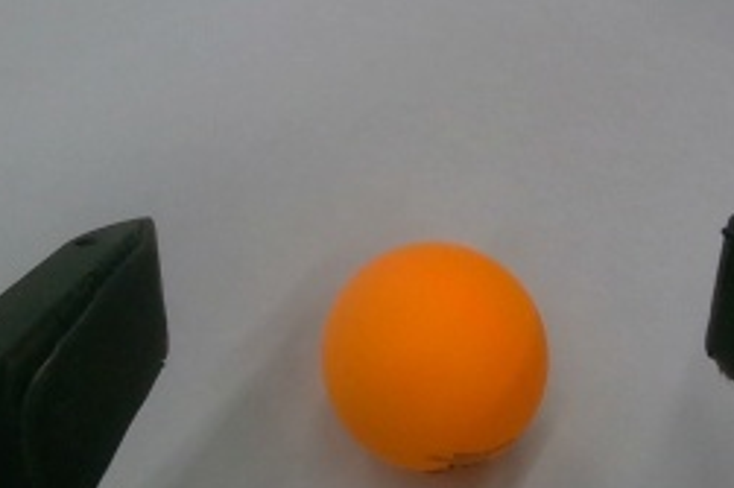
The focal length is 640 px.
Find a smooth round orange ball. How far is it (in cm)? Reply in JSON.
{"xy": [434, 331], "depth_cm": 10.1}
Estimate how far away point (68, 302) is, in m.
0.071
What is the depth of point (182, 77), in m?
0.186
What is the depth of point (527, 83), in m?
0.202
